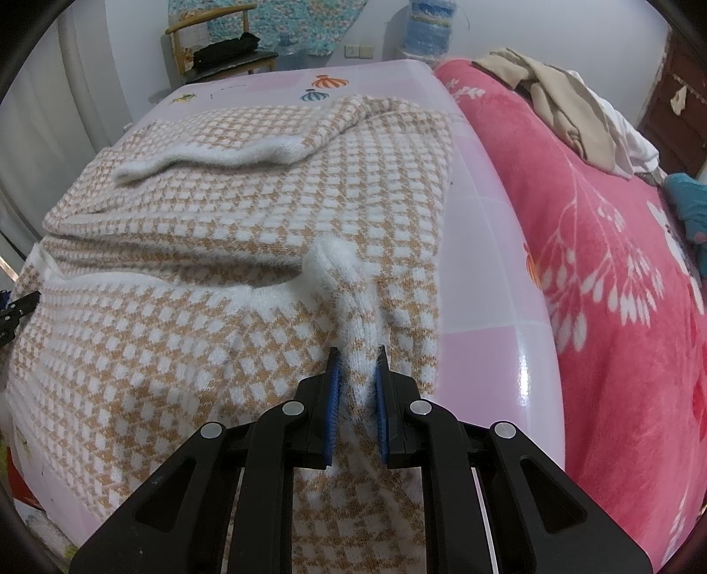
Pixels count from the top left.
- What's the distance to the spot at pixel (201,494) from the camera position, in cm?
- 3.9 centimetres
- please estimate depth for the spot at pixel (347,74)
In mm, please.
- 364 millimetres
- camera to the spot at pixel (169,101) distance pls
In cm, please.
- 33.7 centimetres
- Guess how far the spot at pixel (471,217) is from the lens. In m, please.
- 0.166 metres
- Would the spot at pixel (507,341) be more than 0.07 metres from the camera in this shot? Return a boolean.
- True
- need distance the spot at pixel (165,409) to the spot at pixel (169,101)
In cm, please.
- 57.9 centimetres
